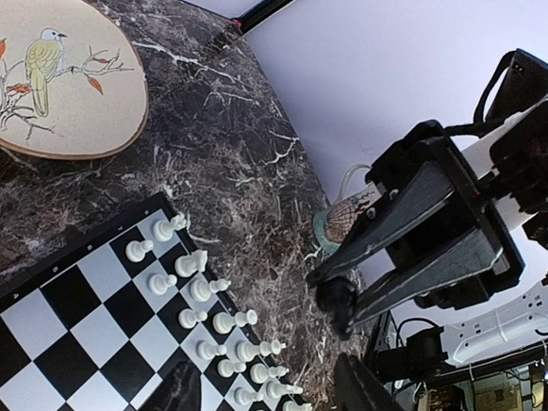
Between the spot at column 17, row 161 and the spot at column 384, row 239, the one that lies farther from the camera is the spot at column 17, row 161.
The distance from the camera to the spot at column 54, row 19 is 0.224 m.
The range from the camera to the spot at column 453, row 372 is 0.657 m.
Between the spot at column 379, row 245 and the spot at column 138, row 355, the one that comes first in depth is the spot at column 379, row 245.
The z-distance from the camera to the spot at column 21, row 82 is 0.188 m.
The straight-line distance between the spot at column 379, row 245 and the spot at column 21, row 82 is 0.274 m.
